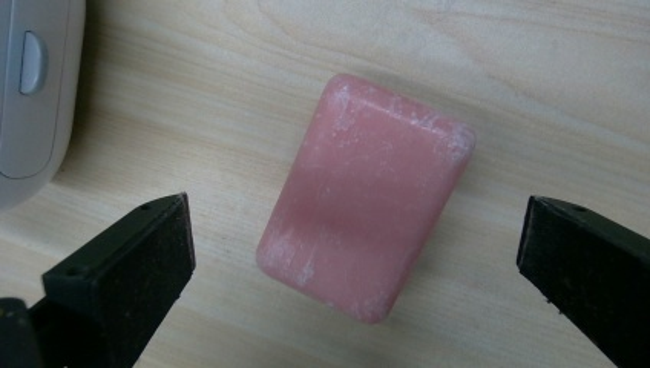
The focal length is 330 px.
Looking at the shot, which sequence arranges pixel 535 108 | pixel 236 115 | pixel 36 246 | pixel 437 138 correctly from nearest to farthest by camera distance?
pixel 437 138 < pixel 535 108 < pixel 236 115 < pixel 36 246

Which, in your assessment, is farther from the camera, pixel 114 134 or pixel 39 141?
pixel 114 134

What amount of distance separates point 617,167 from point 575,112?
26mm

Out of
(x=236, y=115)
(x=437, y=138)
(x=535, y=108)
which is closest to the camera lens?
(x=437, y=138)

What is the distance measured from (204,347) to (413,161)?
0.442ft

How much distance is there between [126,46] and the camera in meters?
0.152

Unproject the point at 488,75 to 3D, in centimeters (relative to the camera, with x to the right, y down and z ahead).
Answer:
(6.3, -4.1, 12.7)

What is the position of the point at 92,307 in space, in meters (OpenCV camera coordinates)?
(-0.040, 0.021, 0.056)

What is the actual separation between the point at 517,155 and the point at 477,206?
0.080 feet

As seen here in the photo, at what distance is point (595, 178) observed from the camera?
125 mm

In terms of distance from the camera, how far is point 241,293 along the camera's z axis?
15.5 cm

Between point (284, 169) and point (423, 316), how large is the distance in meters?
0.087

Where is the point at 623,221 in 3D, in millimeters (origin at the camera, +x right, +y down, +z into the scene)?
(113, 14, 125)

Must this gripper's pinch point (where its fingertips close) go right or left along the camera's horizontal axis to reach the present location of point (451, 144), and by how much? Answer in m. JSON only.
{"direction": "right", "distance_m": 0.031}

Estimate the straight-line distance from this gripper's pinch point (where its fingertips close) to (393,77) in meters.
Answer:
0.057

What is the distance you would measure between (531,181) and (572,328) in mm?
62

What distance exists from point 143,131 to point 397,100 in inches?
4.64

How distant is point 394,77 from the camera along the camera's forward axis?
0.133 metres

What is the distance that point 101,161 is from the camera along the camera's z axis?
0.160 metres

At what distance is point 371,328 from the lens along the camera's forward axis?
5.76 inches

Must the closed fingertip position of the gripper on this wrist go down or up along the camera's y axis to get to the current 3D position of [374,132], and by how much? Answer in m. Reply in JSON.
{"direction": "up", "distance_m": 0.023}

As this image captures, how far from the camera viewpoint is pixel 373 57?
134 millimetres

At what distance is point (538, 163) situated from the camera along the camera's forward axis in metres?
0.128

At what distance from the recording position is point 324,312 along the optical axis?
149 mm

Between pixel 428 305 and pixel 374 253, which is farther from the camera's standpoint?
pixel 428 305

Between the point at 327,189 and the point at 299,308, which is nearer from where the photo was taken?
the point at 327,189

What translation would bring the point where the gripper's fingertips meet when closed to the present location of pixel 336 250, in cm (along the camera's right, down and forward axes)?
(-0.5, 1.6, 0.1)
